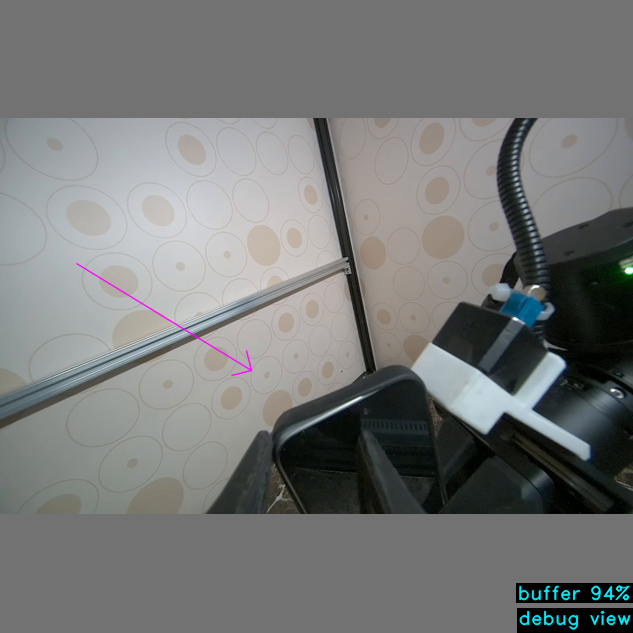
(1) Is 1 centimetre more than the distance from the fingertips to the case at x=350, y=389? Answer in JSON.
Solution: {"answer": false}
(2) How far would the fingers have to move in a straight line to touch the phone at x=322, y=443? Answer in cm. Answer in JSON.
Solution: {"answer_cm": 0.4}
